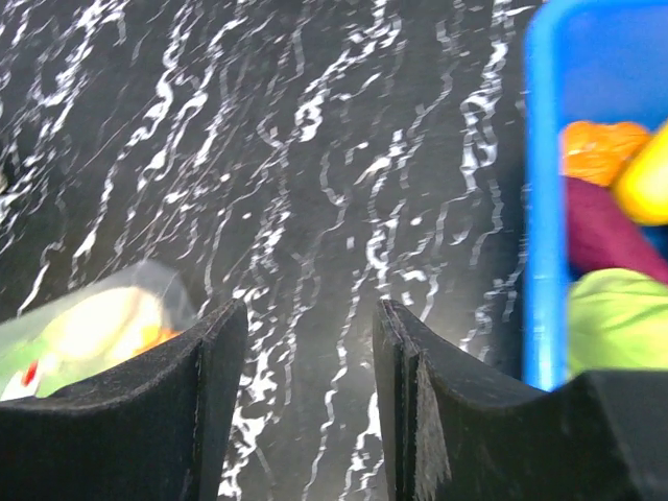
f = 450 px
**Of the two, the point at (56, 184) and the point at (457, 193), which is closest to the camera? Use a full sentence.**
Of the point at (56, 184) and the point at (457, 193), the one in front from the camera's view is the point at (457, 193).

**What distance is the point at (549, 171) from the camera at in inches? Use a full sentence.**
The image puts the point at (549, 171) at a depth of 9.9 in.

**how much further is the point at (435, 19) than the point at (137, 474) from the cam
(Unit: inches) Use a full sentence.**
How much farther the point at (435, 19) is than the point at (137, 474) from the camera: 15.2 in.

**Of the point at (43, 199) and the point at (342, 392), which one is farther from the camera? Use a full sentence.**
Of the point at (342, 392) and the point at (43, 199), the one sitting further away is the point at (43, 199).

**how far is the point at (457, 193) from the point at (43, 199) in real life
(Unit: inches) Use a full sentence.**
The segment joining the point at (43, 199) and the point at (457, 193) has a length of 16.7 in.

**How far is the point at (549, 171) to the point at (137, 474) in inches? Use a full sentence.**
The point at (137, 474) lies at a distance from the point at (549, 171) of about 9.9 in.

